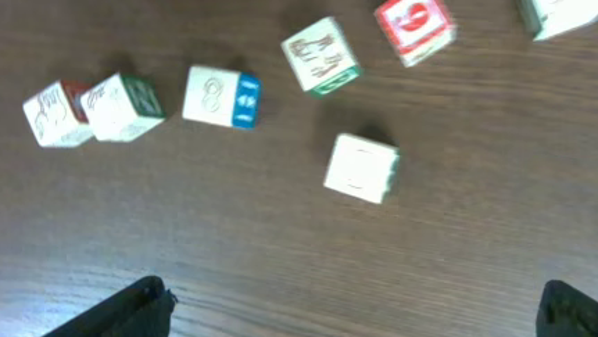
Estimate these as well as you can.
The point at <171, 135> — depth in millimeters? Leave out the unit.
303
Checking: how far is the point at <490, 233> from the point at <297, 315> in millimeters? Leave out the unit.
124
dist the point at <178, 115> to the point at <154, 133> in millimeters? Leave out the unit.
21
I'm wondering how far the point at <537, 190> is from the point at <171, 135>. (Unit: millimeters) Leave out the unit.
226
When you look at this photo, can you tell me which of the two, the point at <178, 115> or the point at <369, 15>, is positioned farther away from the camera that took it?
point at <178, 115>
